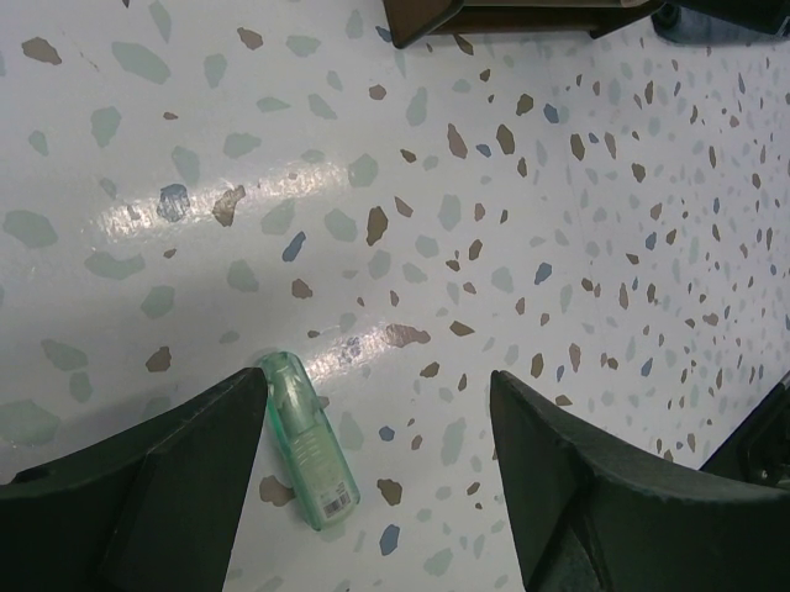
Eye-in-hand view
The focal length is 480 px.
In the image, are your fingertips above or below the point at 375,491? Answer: above
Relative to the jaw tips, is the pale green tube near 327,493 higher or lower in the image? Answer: lower
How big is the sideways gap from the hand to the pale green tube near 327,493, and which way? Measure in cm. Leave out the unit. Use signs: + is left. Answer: 2.6
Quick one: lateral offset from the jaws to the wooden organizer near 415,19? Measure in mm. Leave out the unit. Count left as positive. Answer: -16
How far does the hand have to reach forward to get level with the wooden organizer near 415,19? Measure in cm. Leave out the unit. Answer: 17.9
